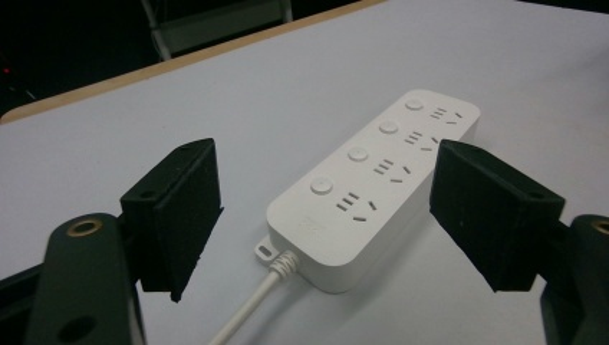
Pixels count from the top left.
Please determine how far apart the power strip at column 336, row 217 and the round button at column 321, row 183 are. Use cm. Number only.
3.0
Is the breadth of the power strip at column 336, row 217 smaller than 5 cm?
No
